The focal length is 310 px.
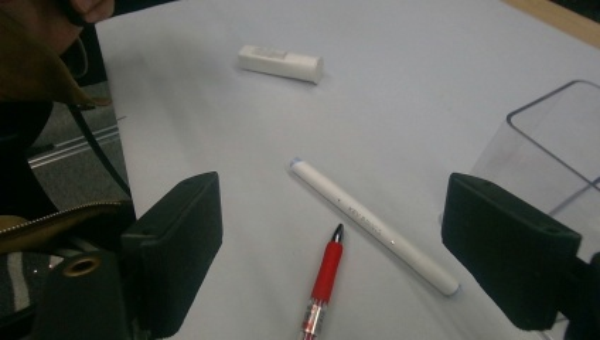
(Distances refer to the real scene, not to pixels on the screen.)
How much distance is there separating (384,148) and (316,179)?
74 mm

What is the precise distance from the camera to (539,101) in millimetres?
152

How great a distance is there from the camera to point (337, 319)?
0.187 m

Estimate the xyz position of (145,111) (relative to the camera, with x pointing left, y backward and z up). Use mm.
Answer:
(152, -301, 58)

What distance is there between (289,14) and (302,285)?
0.353 meters

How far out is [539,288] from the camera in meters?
0.067

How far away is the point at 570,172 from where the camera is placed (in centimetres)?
12.7

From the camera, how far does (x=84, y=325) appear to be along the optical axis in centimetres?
4.6

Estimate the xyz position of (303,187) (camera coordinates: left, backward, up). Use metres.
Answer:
(-0.003, -0.245, -0.014)

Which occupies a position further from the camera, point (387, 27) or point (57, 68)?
point (387, 27)

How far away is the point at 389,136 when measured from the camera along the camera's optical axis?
0.276 metres

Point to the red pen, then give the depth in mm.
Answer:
(323,288), 188 mm

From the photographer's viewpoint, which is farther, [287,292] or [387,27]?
[387,27]

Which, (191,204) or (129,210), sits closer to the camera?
(191,204)

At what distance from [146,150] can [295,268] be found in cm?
16.8

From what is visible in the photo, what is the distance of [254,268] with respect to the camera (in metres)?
0.207

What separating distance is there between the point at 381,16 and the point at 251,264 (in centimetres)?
36.0

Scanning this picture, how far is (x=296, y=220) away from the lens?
22.8cm
